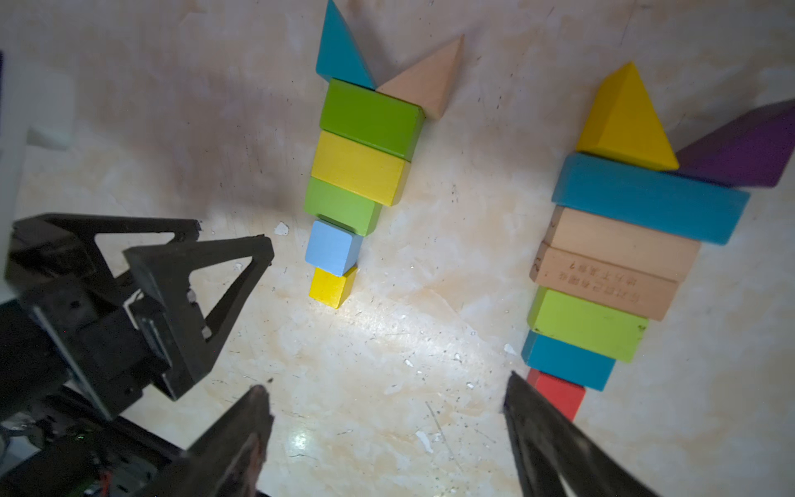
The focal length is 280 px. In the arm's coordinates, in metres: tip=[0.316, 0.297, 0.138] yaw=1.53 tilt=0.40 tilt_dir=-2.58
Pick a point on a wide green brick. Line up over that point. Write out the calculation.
Wide green brick: at (365, 116)
Going straight down, the gripper lands at: (427, 287)
Offset right in the image ≈ -0.039 m
Offset up in the image ≈ 0.111 m
Image right, in the arm's axes = (cos(yaw), sin(yaw)) = (cos(1.53), sin(1.53)) = (0.041, 0.999)
Image up, in the arm's axes = (-sin(yaw), cos(yaw)) = (-0.999, 0.041)
Move = offset right × image right + offset up × image up = -0.039 × (0.041, 0.999) + 0.111 × (-0.999, 0.041) = (-0.112, -0.034) m
New position = tip + move = (0.316, 0.297) + (-0.112, -0.034) = (0.204, 0.263) m
Distance to move = √((-0.112)² + (-0.034)²) = 0.117 m
Already lined up (within 0.02 m)? 0.117 ≥ 0.02, so no
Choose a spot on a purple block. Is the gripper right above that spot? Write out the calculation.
Purple block: at (716, 158)
Going straight down, the gripper lands at: (427, 287)
Offset right in the image ≈ 0.149 m
Offset up in the image ≈ 0.084 m
Image right, in the arm's axes = (cos(yaw), sin(yaw)) = (cos(1.53), sin(1.53)) = (0.041, 0.999)
Image up, in the arm's axes = (-sin(yaw), cos(yaw)) = (-0.999, 0.041)
Move = offset right × image right + offset up × image up = 0.149 × (0.041, 0.999) + 0.084 × (-0.999, 0.041) = (-0.078, 0.152) m
New position = tip + move = (0.316, 0.297) + (-0.078, 0.152) = (0.238, 0.449) m
Distance to move = √((-0.078)² + 0.152²) = 0.171 m
Lined up (within 0.02 m)? 0.171 ≥ 0.02, so no
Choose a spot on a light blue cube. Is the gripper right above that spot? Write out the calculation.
Light blue cube: at (332, 249)
Going straight down, the gripper lands at: (427, 287)
Offset right in the image ≈ -0.064 m
Offset up in the image ≈ 0.029 m
Image right, in the arm's axes = (cos(yaw), sin(yaw)) = (cos(1.53), sin(1.53)) = (0.041, 0.999)
Image up, in the arm's axes = (-sin(yaw), cos(yaw)) = (-0.999, 0.041)
Move = offset right × image right + offset up × image up = -0.064 × (0.041, 0.999) + 0.029 × (-0.999, 0.041) = (-0.032, -0.063) m
New position = tip + move = (0.316, 0.297) + (-0.032, -0.063) = (0.284, 0.234) m
Distance to move = √((-0.032)² + (-0.063)²) = 0.071 m
Lined up (within 0.02 m)? 0.071 ≥ 0.02, so no
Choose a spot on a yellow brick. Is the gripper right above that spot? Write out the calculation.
Yellow brick: at (357, 168)
Going straight down, the gripper lands at: (427, 287)
Offset right in the image ≈ -0.045 m
Offset up in the image ≈ 0.081 m
Image right, in the arm's axes = (cos(yaw), sin(yaw)) = (cos(1.53), sin(1.53)) = (0.041, 0.999)
Image up, in the arm's axes = (-sin(yaw), cos(yaw)) = (-0.999, 0.041)
Move = offset right × image right + offset up × image up = -0.045 × (0.041, 0.999) + 0.081 × (-0.999, 0.041) = (-0.083, -0.042) m
New position = tip + move = (0.316, 0.297) + (-0.083, -0.042) = (0.233, 0.255) m
Distance to move = √((-0.083)² + (-0.042)²) = 0.093 m
Lined up (within 0.02 m)? 0.093 ≥ 0.02, so no
